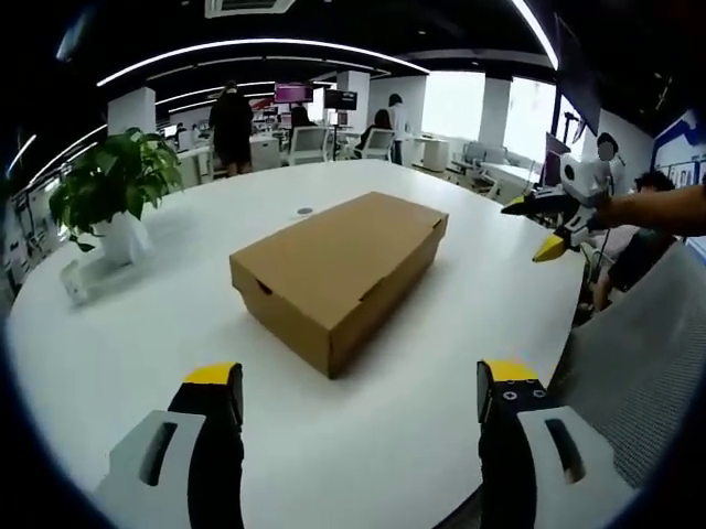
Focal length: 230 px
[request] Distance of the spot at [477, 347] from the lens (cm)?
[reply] 25.8 cm
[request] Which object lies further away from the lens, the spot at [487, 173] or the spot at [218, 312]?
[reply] the spot at [487, 173]
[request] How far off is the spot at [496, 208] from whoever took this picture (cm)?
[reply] 72.0 cm
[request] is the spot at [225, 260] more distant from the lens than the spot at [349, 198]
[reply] no
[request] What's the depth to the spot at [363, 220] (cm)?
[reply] 31.9 cm
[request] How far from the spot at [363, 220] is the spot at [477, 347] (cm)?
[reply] 22.8 cm
